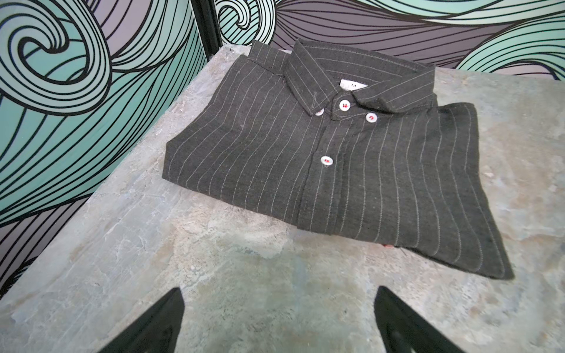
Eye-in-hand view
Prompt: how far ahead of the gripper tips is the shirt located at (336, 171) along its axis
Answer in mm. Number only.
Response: 96

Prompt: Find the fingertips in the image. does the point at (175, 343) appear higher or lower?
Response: lower

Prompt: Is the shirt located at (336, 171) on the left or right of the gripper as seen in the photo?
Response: right

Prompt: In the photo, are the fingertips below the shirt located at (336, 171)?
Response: yes

